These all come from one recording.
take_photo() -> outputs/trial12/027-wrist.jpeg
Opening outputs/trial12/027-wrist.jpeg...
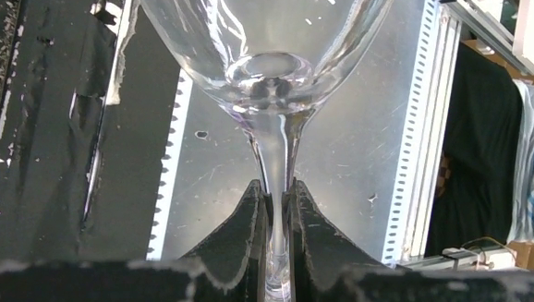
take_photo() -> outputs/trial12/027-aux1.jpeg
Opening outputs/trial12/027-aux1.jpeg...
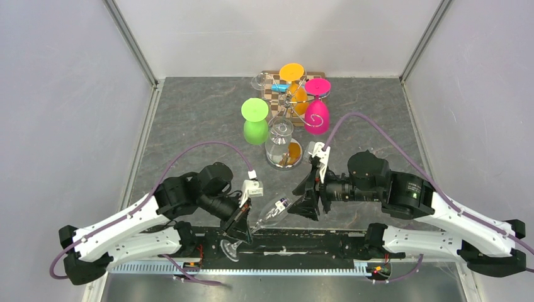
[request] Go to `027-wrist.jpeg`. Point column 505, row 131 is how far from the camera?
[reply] 890mm
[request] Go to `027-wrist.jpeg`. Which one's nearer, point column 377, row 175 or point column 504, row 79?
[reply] point column 377, row 175
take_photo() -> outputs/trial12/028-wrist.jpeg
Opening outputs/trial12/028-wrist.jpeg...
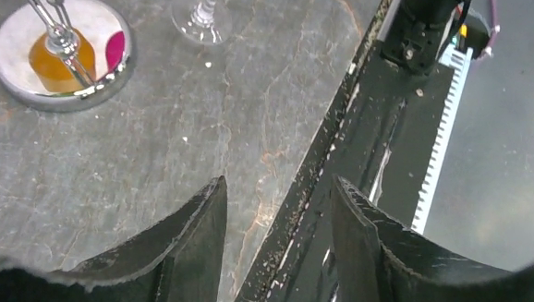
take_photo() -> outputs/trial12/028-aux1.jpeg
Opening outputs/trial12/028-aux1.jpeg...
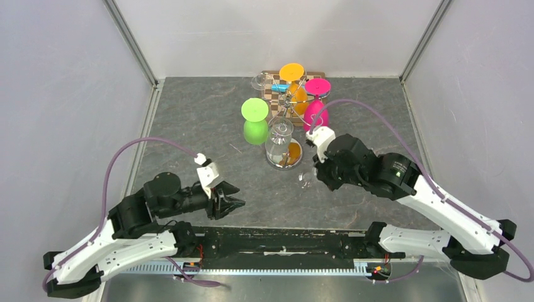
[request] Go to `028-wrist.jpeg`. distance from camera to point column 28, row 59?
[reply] 424mm
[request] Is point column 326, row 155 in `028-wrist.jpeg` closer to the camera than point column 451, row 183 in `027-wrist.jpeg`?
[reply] yes
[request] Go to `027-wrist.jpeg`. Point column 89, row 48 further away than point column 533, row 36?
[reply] no
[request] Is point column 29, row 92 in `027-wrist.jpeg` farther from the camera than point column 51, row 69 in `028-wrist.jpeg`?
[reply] no
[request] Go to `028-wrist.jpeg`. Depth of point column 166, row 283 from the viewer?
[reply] 71mm
